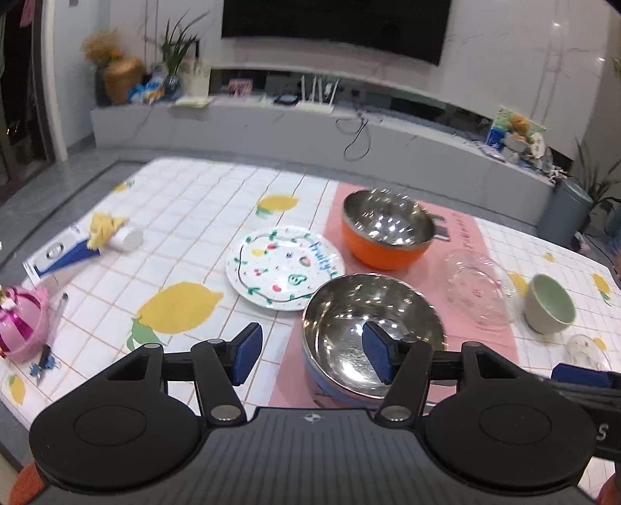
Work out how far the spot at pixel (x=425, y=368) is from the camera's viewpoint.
7.9 cm

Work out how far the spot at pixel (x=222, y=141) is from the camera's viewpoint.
150.5 cm

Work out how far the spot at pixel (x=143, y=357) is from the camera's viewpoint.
8.3 cm

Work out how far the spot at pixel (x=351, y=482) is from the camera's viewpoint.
4.0 cm

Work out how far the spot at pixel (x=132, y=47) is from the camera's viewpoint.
129.9 cm

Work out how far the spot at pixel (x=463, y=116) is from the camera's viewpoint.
140.0 cm

